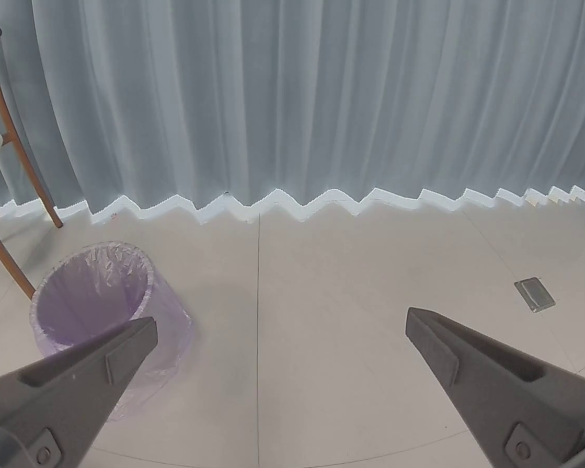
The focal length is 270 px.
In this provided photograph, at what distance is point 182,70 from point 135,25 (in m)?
0.212

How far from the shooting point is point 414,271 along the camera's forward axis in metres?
0.724

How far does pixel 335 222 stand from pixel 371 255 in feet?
0.565

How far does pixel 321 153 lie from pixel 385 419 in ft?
2.291

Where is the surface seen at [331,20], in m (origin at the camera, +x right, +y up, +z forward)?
(0.102, 0.520, 0.533)

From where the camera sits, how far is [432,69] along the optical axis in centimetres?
63.2

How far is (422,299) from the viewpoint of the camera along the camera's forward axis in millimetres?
653

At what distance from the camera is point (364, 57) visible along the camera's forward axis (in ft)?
2.060

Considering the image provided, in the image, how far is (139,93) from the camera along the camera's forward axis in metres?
0.655

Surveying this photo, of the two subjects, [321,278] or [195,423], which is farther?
[321,278]

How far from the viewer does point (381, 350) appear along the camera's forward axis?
0.566m

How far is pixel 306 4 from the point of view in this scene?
0.513m

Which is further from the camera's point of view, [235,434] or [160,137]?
[160,137]

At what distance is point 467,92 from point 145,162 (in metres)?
1.063

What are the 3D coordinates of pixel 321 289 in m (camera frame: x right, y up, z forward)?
(0.074, -0.141, 0.688)

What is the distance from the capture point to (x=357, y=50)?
0.618m

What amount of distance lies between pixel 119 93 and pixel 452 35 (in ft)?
3.192

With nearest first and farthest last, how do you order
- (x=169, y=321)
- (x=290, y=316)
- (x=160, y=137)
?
1. (x=169, y=321)
2. (x=290, y=316)
3. (x=160, y=137)

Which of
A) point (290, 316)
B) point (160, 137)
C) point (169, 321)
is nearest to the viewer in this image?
point (169, 321)

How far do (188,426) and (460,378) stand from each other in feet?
1.820

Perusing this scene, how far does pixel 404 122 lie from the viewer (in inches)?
29.93

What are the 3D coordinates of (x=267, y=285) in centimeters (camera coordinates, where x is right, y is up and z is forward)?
(-6.4, -13.3, 70.0)

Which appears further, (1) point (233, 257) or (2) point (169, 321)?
(1) point (233, 257)
